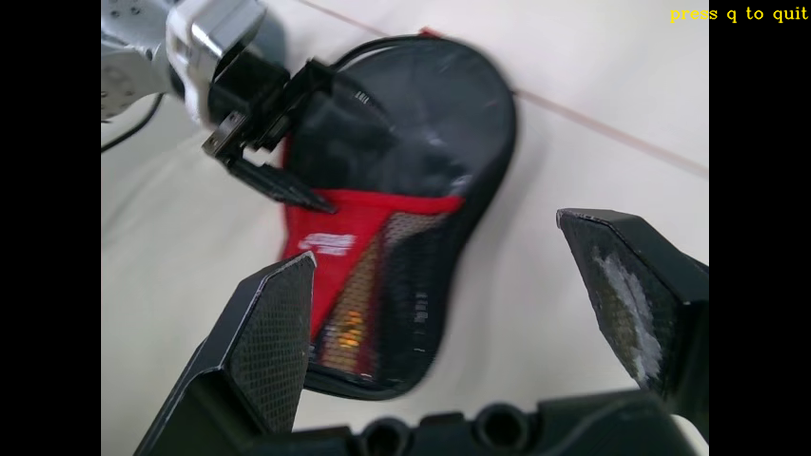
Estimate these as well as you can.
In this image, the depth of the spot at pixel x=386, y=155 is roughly 256 millimetres.
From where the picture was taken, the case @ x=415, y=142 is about 260 millimetres away.
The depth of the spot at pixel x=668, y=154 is 256 millimetres.
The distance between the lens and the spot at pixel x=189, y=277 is 250 millimetres.
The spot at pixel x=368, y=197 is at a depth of 240 millimetres.
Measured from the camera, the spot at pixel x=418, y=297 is 216 millimetres away.
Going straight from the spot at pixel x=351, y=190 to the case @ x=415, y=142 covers 57 millimetres.
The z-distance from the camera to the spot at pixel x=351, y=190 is 245 millimetres.
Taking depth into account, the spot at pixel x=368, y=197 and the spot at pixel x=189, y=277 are 132 millimetres apart.
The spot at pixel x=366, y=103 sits 261 millimetres from the camera.
